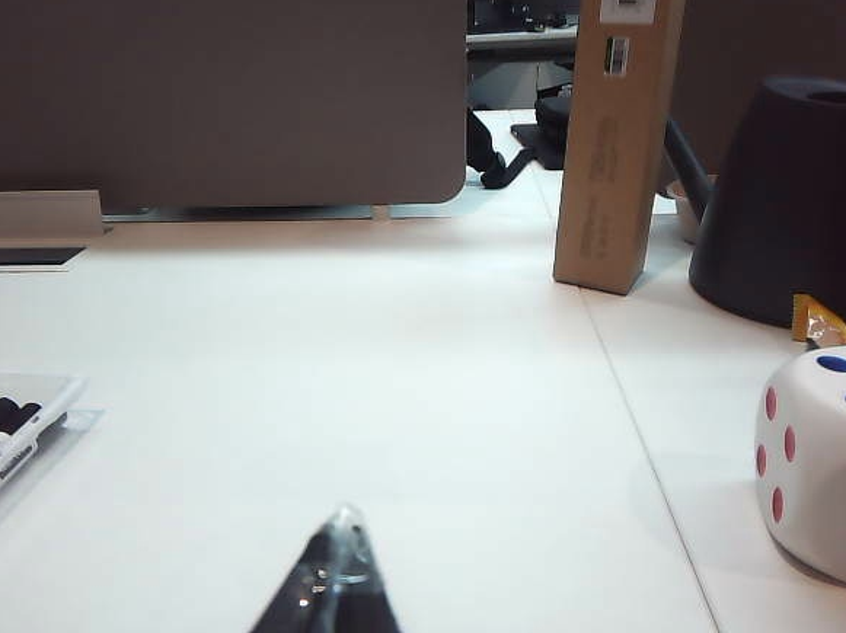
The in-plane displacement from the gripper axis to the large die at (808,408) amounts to 7.1 inches right and 4.5 inches down.
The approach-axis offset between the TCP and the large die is 6.2 inches.
